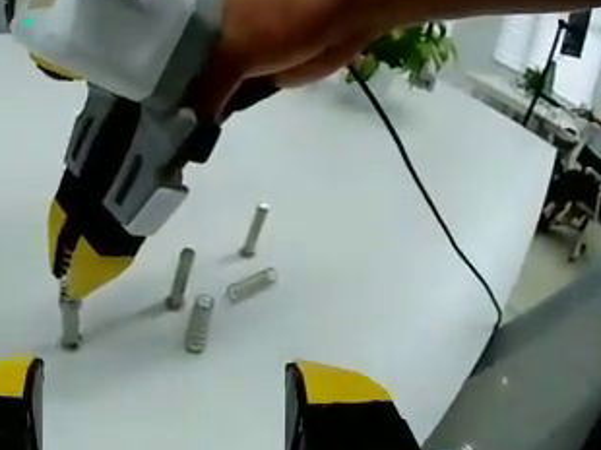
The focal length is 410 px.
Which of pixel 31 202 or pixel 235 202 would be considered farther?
pixel 235 202

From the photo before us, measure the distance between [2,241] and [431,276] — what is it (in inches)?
18.39

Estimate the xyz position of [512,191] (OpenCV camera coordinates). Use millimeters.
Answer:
(511, -61, 876)

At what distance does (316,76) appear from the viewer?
21.1 centimetres

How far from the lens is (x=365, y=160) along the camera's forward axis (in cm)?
71.3

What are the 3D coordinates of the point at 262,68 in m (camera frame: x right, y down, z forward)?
(-0.015, -0.071, 0.178)

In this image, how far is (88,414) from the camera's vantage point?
220mm

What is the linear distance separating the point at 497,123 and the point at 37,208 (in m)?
1.678

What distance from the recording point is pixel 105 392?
237 mm

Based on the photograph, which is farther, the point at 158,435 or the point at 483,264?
the point at 483,264

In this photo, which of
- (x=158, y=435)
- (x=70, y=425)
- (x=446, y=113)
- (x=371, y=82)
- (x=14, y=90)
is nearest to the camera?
(x=70, y=425)

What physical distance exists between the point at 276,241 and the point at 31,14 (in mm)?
346

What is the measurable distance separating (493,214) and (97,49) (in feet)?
2.417

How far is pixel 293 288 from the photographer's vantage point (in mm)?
390

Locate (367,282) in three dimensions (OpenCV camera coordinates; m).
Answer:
(0.073, 0.061, 0.435)

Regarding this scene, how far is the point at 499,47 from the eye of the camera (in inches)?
186.74

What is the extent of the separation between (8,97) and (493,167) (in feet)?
3.498

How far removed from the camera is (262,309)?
356mm

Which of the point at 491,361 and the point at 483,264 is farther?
the point at 483,264

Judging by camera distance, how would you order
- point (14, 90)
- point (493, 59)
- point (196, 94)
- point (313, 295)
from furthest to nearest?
point (493, 59) → point (14, 90) → point (313, 295) → point (196, 94)

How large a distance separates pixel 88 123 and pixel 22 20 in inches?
3.27

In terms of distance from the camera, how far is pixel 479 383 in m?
0.373

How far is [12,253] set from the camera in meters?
0.291
